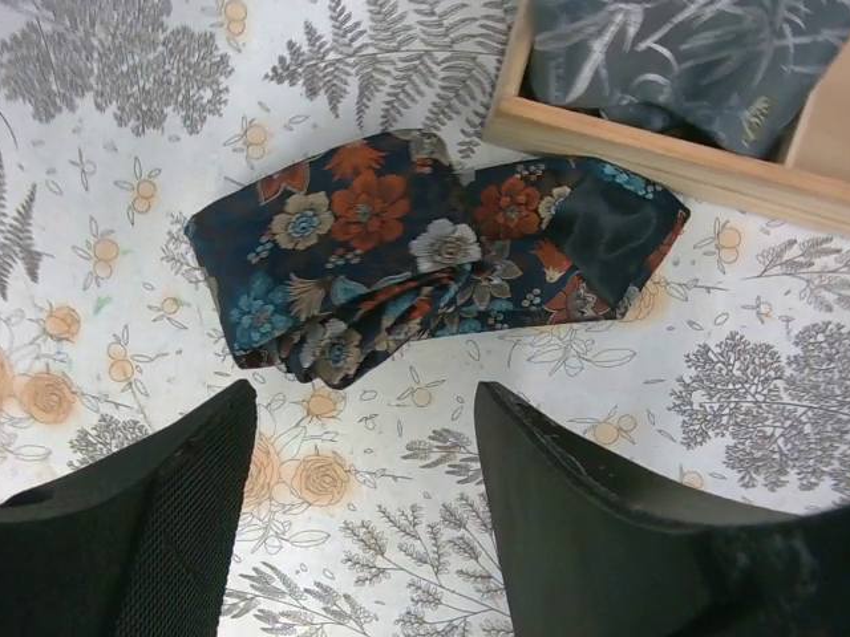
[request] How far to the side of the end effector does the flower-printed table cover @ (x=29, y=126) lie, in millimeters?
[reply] That's 169 mm left.
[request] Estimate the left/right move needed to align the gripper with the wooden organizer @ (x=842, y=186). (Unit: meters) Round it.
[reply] Should be 0.18 m right.
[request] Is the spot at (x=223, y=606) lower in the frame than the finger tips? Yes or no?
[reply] Yes.
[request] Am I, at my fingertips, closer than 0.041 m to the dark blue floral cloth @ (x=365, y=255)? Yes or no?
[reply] no
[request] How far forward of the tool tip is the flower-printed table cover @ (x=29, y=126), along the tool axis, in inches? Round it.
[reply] The flower-printed table cover @ (x=29, y=126) is 7 in ahead.
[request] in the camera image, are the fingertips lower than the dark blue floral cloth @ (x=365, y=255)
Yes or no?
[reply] Yes.
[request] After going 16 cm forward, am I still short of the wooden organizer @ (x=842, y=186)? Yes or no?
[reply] no
